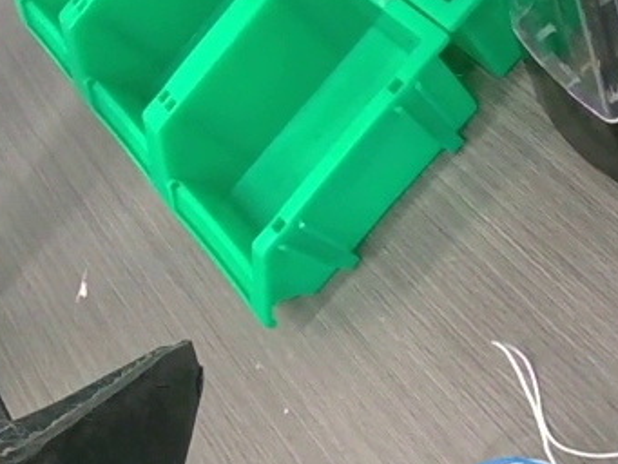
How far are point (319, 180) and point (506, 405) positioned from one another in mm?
146

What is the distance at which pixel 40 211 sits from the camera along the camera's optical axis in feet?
2.058

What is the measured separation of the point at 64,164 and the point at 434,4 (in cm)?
35.0

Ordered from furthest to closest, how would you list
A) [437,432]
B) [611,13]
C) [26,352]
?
[26,352] > [437,432] > [611,13]

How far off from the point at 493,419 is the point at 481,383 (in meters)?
0.020

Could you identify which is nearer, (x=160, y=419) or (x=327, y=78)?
(x=160, y=419)

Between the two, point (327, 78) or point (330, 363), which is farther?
point (327, 78)

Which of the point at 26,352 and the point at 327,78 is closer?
the point at 327,78

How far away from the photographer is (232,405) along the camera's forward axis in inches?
18.76

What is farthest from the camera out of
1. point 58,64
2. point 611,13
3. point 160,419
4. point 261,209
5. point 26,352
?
point 58,64

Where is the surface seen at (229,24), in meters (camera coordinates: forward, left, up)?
(0.456, 0.042, 0.115)

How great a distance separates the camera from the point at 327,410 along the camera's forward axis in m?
0.440

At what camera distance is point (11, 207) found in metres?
0.648

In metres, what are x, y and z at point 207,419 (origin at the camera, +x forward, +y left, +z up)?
(0.483, 0.060, -0.114)

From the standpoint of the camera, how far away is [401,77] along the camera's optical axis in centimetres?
38.2

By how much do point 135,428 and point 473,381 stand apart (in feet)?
0.983

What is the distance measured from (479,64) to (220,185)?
0.587ft

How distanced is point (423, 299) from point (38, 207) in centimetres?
33.7

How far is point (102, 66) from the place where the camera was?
1.841 ft

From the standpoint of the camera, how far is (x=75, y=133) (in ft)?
2.072

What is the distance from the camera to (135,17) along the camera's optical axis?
21.74 inches

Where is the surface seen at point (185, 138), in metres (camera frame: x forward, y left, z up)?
(0.476, 0.069, 0.053)

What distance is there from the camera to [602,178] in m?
0.391
